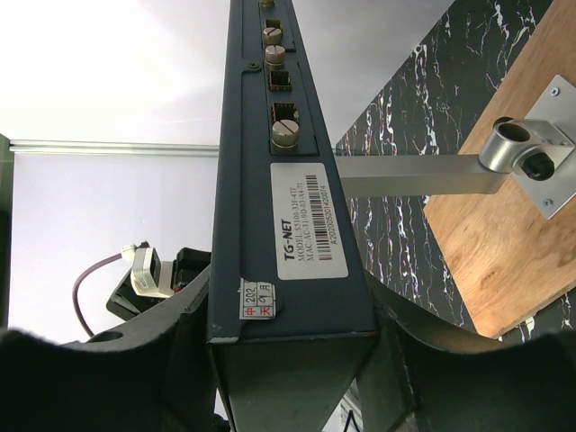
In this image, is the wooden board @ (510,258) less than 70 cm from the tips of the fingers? Yes.
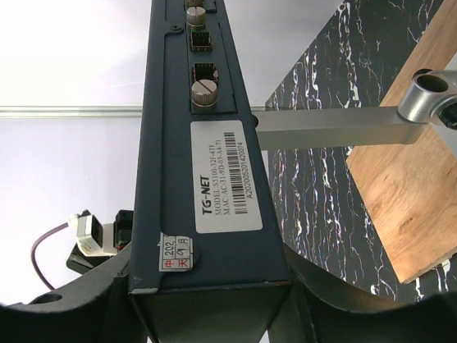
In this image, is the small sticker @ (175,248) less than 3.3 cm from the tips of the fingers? No.
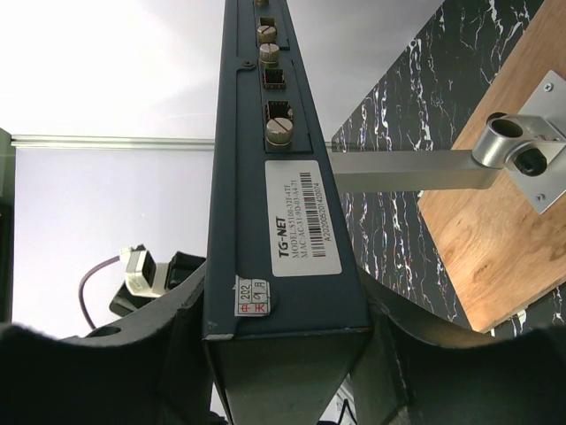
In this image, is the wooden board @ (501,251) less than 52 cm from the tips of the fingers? Yes.
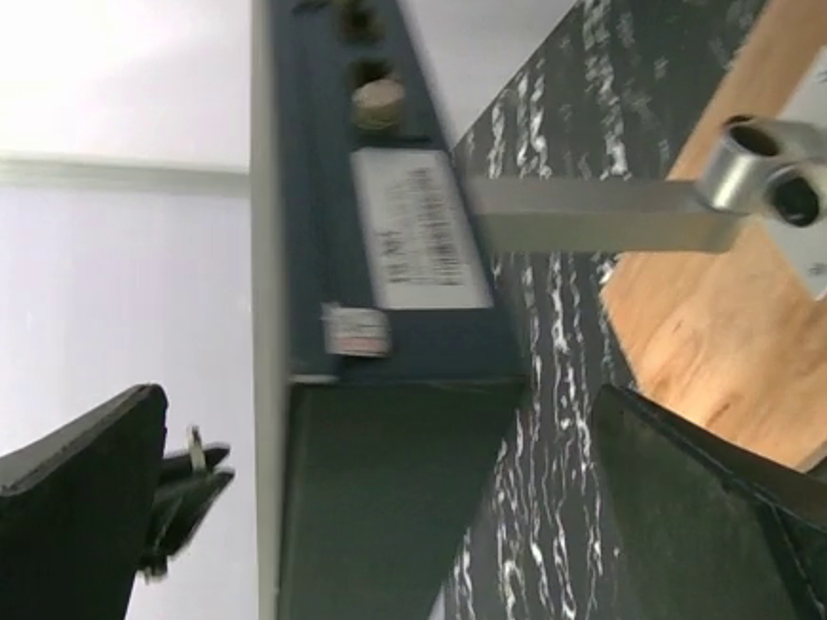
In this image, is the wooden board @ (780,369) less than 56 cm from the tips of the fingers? Yes.
